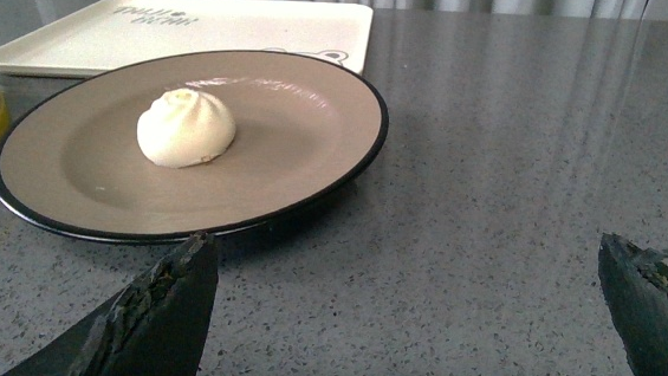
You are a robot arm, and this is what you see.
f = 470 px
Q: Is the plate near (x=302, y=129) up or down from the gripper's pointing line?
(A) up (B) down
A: (B)
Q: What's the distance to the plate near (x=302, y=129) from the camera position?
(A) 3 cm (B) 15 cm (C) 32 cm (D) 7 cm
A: (C)
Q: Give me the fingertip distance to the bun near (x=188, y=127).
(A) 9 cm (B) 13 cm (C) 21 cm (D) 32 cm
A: (C)
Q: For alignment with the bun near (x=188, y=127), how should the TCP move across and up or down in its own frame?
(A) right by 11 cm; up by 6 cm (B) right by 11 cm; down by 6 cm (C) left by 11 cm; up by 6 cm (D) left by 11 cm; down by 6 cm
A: (D)
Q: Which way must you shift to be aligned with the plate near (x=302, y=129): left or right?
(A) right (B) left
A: (B)
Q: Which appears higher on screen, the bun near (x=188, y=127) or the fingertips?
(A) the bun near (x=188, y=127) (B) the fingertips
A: (A)
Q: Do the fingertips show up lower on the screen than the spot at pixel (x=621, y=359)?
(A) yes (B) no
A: (B)
